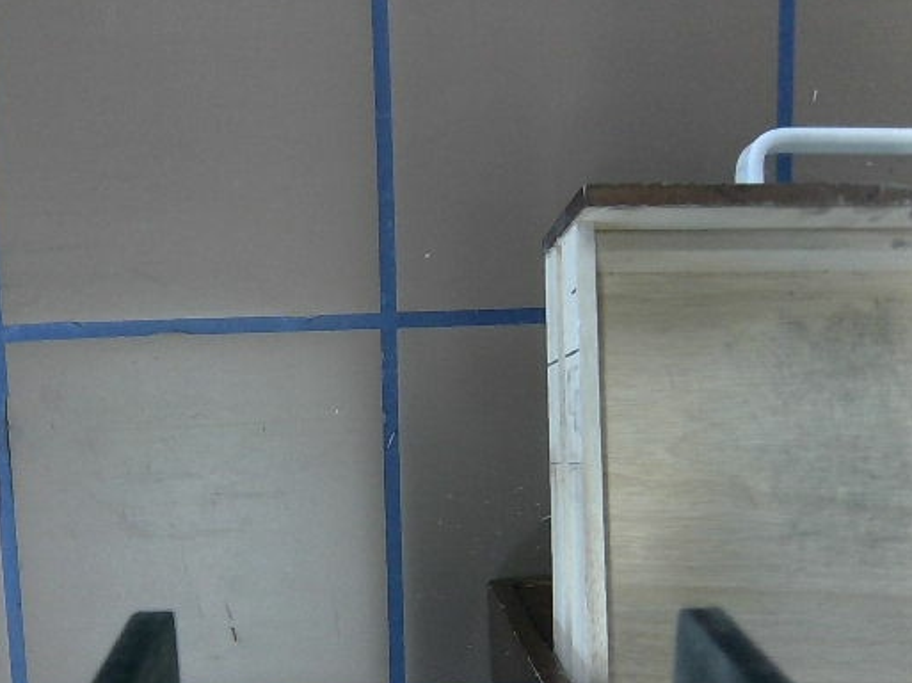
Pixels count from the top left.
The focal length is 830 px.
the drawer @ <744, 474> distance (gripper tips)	0.29 metres.
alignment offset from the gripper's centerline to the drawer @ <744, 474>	Right 0.16 metres / down 0.04 metres.
